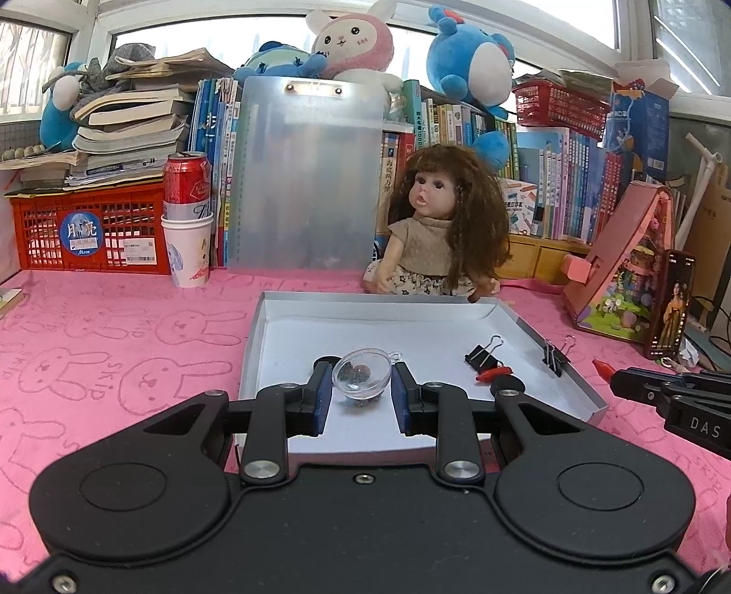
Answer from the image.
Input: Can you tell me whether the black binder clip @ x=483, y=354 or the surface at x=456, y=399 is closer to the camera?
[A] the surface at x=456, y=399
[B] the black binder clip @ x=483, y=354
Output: A
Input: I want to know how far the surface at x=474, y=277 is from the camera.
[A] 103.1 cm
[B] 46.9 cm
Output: B
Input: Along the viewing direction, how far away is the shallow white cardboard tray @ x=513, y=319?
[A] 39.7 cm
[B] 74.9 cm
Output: A
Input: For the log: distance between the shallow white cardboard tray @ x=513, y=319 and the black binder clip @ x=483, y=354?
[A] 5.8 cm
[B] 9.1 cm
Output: B
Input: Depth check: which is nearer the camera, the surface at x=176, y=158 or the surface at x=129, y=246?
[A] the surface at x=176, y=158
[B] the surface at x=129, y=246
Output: A
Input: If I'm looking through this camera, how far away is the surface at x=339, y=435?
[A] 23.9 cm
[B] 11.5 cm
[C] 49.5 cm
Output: A
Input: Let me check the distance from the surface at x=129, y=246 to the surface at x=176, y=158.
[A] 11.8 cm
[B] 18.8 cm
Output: B
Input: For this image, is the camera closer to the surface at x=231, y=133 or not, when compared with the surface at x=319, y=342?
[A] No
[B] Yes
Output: A
